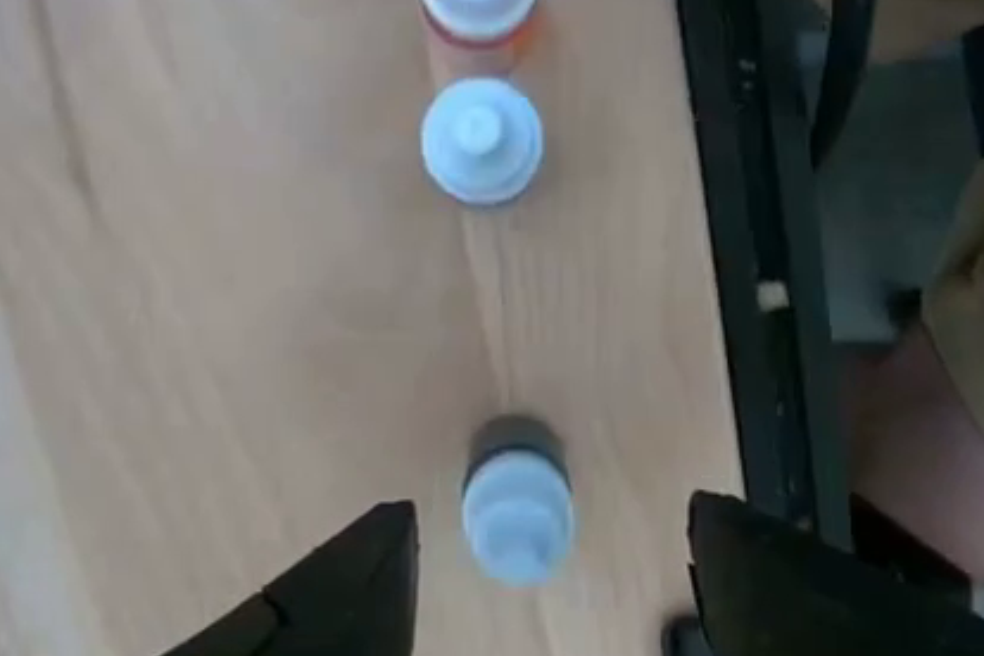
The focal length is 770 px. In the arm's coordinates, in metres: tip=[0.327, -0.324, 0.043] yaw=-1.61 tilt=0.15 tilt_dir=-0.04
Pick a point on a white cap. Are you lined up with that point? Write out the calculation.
White cap: at (514, 505)
Spot straight below the gripper: (545, 509)
Gap right in the image ~ -0.004 m
Gap up in the image ~ 0.001 m
Image right, in the arm's axes = (cos(yaw), sin(yaw)) = (cos(-1.61), sin(-1.61)) = (-0.039, -0.999)
Image up, in the arm's axes = (-sin(yaw), cos(yaw)) = (0.999, -0.039)
Move = gap right * image right + gap up * image up = -0.004 * (-0.039, -0.999) + 0.001 * (0.999, -0.039) = (0.001, 0.004) m
New position = tip + move = (0.327, -0.324) + (0.001, 0.004) = (0.328, -0.320) m
Length of the move = sqrt(0.001**2 + 0.004**2) = 0.004 m
Lined up (within 0.02 m)? 0.004 < 0.02, so yes
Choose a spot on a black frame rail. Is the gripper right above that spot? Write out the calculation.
Black frame rail: at (735, 229)
Spot straight below the gripper: (545, 509)
Gap right in the image ~ 0.036 m
Gap up in the image ~ 0.040 m
Image right, in the arm's axes = (cos(yaw), sin(yaw)) = (cos(-1.61), sin(-1.61)) = (-0.039, -0.999)
Image up, in the arm's axes = (-sin(yaw), cos(yaw)) = (0.999, -0.039)
Move = gap right * image right + gap up * image up = 0.036 * (-0.039, -0.999) + 0.040 * (0.999, -0.039) = (0.039, -0.038) m
New position = tip + move = (0.327, -0.324) + (0.039, -0.038) = (0.366, -0.362) m
Length of the move = sqrt(0.039**2 + (-0.038)**2) = 0.054 m
Lined up (within 0.02 m)? 0.054 >= 0.02, so no
